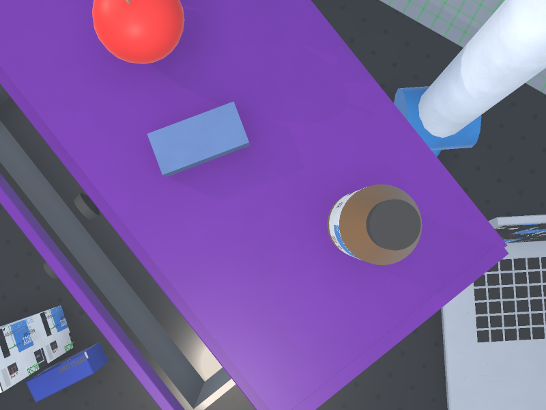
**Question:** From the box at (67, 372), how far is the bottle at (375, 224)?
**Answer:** 54.5cm

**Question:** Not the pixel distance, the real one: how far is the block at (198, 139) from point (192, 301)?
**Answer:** 13.0cm

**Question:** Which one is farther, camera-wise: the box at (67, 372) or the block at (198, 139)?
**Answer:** the box

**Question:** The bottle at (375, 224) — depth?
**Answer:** 34.0cm

